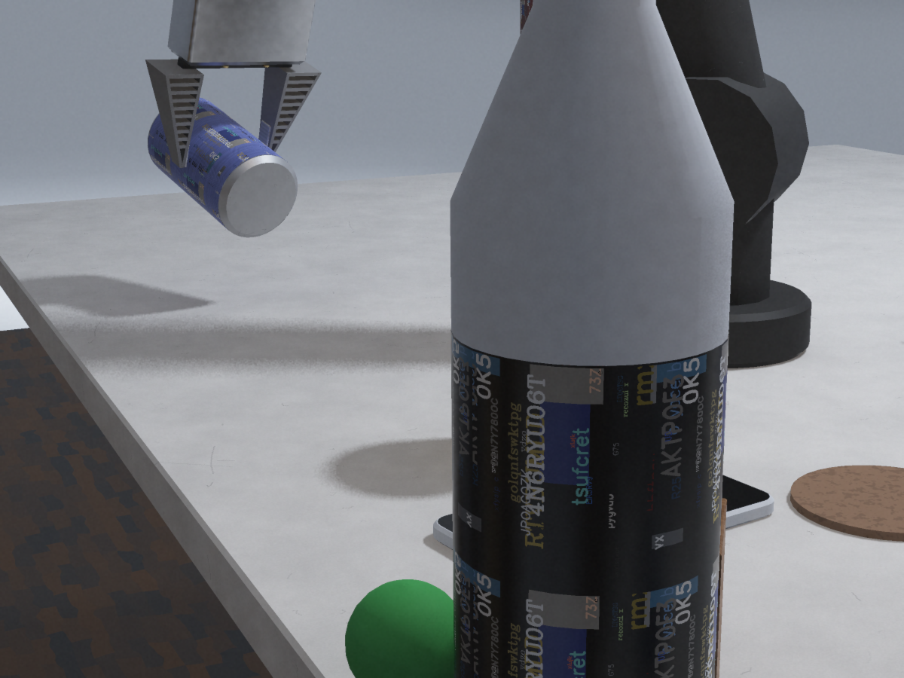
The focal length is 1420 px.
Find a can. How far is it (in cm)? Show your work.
Position in the image: (229, 172)
Edges: (194, 200), (249, 131)
Apparent span = √((249 - 194)² + (200 - 131)²) = 88 px
Actual span ≈ 6.4 cm
Distance = focal length · actual span / apparent span = 1420 · 6.4 / 88 = 103.3 cm
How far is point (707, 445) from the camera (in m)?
0.376
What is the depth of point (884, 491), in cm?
67.5
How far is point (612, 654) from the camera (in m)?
0.376
